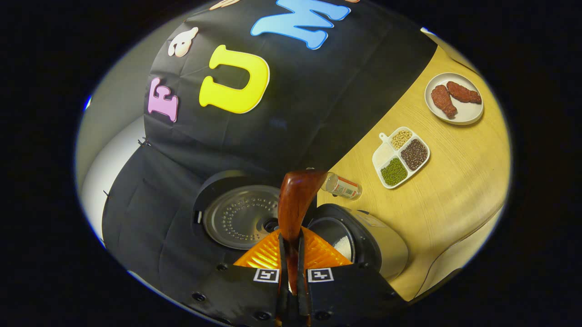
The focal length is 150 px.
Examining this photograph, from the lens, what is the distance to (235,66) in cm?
41.3

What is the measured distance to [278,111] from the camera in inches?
21.35

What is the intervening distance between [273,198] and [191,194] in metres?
0.783

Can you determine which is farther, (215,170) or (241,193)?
(215,170)

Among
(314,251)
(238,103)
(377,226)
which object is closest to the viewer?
(314,251)

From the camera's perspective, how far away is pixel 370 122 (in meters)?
0.516

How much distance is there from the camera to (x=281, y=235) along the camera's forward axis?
112 millimetres

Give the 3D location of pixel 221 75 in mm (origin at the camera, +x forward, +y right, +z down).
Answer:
(438, -303, -439)

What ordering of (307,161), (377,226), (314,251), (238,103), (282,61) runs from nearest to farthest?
1. (314,251)
2. (377,226)
3. (282,61)
4. (238,103)
5. (307,161)

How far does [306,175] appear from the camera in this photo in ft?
0.310

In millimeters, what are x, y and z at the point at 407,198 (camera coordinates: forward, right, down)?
(254, 273, 87)

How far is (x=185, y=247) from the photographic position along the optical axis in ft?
1.692

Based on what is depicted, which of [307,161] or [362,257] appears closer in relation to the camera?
[362,257]

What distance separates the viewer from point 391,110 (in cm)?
41.3

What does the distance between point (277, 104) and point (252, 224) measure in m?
0.484

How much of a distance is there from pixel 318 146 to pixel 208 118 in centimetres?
55.4

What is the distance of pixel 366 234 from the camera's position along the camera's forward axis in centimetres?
17.0

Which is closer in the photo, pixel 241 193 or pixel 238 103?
pixel 241 193

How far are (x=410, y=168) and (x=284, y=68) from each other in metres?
0.548

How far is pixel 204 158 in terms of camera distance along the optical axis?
29.47 inches

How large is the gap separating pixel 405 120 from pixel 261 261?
1.706 feet

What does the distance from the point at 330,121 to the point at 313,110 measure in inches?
3.27

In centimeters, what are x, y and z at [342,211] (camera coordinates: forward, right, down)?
(23.7, 9.0, 9.2)
